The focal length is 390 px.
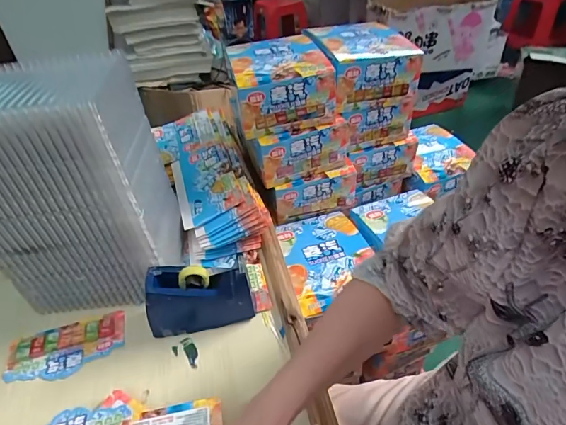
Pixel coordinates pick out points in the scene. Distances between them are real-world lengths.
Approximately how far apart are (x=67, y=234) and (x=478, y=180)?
0.435 meters

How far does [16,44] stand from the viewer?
2334mm

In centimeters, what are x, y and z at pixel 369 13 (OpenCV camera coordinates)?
(41.5, -95.4, 188.5)

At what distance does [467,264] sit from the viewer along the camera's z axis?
282 mm

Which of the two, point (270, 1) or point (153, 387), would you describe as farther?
point (270, 1)

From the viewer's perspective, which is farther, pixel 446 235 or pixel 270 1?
pixel 270 1

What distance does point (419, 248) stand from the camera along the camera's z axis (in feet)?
1.154

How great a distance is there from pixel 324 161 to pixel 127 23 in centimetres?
158.3

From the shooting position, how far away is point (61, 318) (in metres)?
0.553

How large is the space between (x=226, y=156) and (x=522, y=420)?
0.564m

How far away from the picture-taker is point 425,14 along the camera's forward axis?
1680 millimetres

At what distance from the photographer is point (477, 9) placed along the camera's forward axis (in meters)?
1.691

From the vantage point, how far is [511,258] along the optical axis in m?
0.258

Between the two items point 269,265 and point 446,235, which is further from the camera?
point 269,265

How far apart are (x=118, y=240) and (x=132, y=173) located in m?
0.103

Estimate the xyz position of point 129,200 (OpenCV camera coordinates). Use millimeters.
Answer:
(-172, -13, 442)

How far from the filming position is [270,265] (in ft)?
1.962

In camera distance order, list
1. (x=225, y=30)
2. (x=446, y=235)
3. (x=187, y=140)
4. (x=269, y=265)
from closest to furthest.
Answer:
1. (x=446, y=235)
2. (x=269, y=265)
3. (x=187, y=140)
4. (x=225, y=30)

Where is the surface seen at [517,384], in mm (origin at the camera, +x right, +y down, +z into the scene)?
(157, 115, 263)

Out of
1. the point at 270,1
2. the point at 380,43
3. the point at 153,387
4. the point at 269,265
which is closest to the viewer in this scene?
the point at 153,387

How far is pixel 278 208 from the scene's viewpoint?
2.291ft

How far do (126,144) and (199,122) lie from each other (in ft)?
1.014

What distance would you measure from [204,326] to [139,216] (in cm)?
17.3
